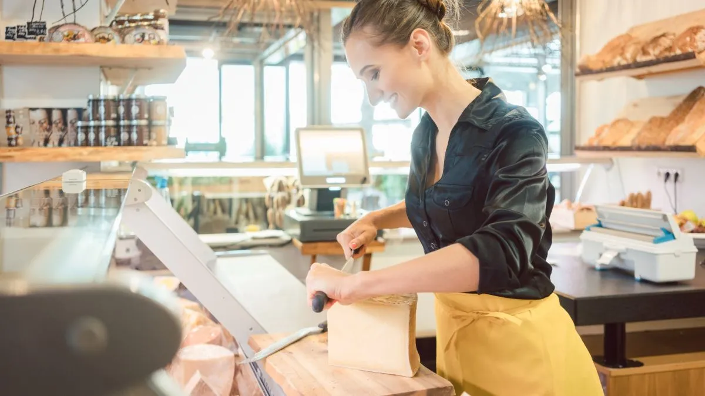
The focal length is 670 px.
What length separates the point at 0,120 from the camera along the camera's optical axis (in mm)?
2840

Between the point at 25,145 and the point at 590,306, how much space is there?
2.32m

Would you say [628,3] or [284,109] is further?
[284,109]

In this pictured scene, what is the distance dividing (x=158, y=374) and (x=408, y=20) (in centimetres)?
114

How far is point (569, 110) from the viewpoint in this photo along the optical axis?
532 centimetres

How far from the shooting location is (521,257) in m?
1.16

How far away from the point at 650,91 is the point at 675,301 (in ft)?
7.46

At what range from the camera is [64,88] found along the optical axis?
3057mm

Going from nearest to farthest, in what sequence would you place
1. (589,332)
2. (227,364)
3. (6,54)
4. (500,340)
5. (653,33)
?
(500,340) → (227,364) → (6,54) → (589,332) → (653,33)

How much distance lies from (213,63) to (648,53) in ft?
21.5

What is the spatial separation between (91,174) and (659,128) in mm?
3187

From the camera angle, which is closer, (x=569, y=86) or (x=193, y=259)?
(x=193, y=259)

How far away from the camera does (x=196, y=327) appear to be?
6.64 feet

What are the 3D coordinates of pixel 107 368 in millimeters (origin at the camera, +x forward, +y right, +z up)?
(352, -130, -90)

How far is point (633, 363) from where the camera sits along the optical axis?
8.66 ft

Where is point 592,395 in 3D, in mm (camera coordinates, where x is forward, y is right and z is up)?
(1483, 534, -440)

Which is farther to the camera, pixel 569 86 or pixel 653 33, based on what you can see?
pixel 569 86

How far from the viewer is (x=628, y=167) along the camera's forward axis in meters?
4.64

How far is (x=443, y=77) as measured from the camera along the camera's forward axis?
4.80 feet

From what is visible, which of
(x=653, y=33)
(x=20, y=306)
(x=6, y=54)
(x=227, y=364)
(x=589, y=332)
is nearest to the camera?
(x=20, y=306)

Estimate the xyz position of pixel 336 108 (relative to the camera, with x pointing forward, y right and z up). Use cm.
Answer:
(888, -22, 119)

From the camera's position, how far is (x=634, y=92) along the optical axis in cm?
452

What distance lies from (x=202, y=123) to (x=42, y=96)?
6.24 metres
